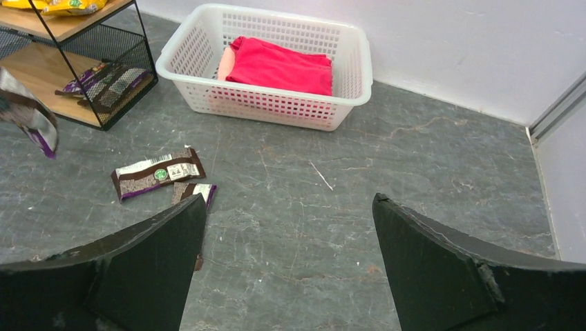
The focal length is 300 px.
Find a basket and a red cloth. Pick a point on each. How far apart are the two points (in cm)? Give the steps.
Basket: pixel (216, 23), depth ~ 62.1 cm
Red cloth: pixel (271, 65), depth ~ 57.8 cm
Gap across the image ~ 15.7 cm
Depth gap = 62.1 - 57.8 = 4.3 cm
Straight-line distance = sqrt(gap across the image**2 + depth gap**2) = sqrt(15.7**2 + 4.3**2) = 16.3 cm
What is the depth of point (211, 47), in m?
0.62
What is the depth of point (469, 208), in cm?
47.9
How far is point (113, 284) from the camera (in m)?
0.07
